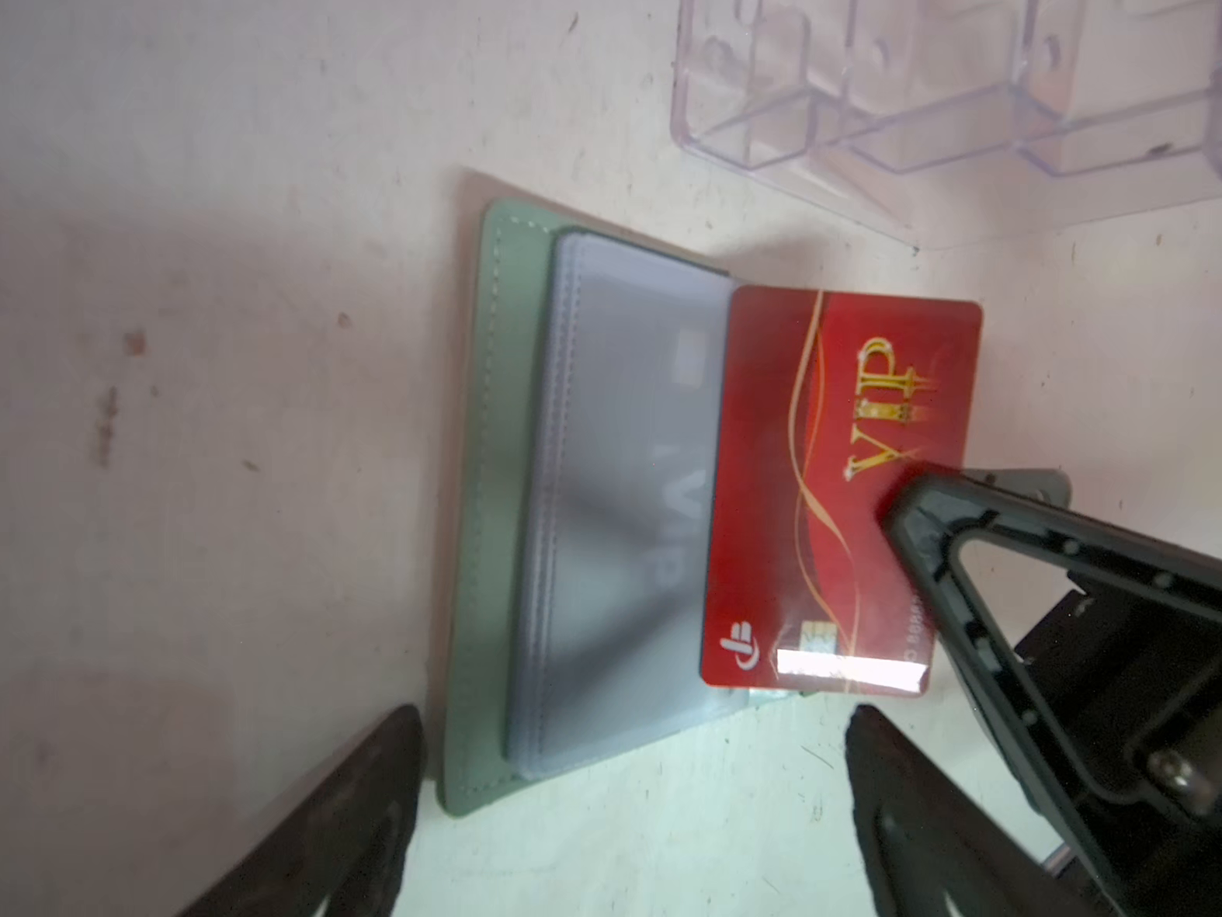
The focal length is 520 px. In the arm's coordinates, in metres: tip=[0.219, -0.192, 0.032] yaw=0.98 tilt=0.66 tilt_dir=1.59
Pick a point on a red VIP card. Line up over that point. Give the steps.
Red VIP card: at (850, 371)
Spot straight below the gripper: (576, 687)
Error right in the picture: about 0.059 m
Error up in the picture: about 0.063 m
Picture right, in the arm's axes = (cos(yaw), sin(yaw)) = (cos(0.98), sin(0.98)) = (0.557, 0.830)
Picture up, in the arm's axes = (-sin(yaw), cos(yaw)) = (-0.830, 0.557)
Move = error right * picture right + error up * picture up = 0.059 * (0.557, 0.830) + 0.063 * (-0.830, 0.557) = (-0.019, 0.084) m
New position = tip + move = (0.219, -0.192) + (-0.019, 0.084) = (0.200, -0.108) m
Length of the move = sqrt((-0.019)^2 + 0.084^2) = 0.086 m
Lined up before the move (within 0.02 m)? 0.086 >= 0.02, so no
